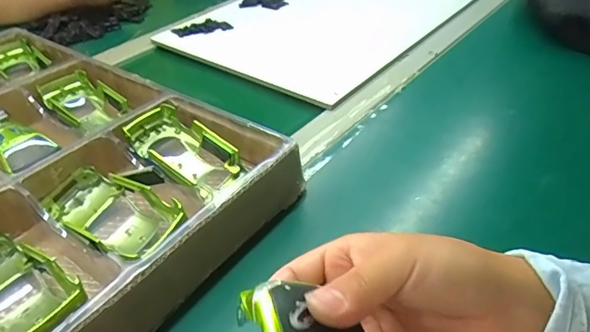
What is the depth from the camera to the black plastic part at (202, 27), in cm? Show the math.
Edge pixels: (171, 32), (228, 22)
Actual size across the line of sight ≈ 8.3 cm
Size in the image = √((228 − 171)² + (32 − 22)²) = 58 px
Focal length ≈ 460 px
Depth = focal length × actual size / size in the image = 460 × 8.3 / 58 = 65.8 cm
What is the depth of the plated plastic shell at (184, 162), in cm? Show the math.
Edge pixels: (136, 117), (230, 182)
Actual size across the line of sight ≈ 10.2 cm
Size in the image = √((230 − 136)² + (182 − 117)²) = 114 px
Depth = focal length × actual size / size in the image = 460 × 10.2 / 114 = 41.2 cm
